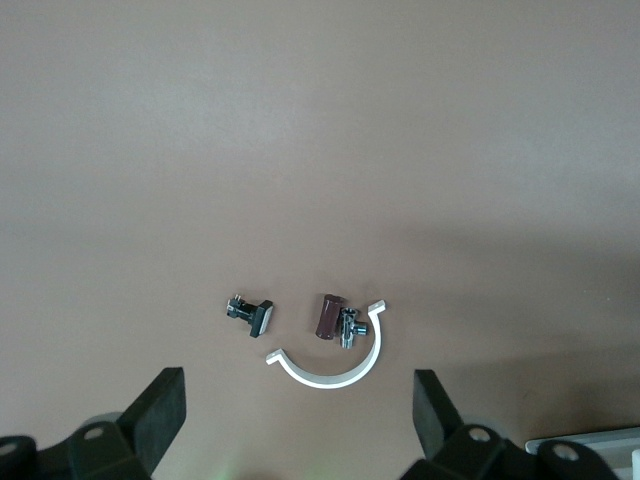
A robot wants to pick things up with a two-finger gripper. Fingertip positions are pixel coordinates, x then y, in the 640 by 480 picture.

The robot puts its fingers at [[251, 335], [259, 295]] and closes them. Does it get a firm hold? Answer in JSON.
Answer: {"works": true}

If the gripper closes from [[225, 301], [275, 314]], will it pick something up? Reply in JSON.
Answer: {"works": true}

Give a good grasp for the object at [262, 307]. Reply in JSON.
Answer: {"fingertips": [[246, 333], [257, 296]]}

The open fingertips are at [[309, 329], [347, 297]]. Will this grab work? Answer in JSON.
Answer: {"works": true}

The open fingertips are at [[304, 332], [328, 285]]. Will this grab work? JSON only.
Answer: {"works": false, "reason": "slips"}

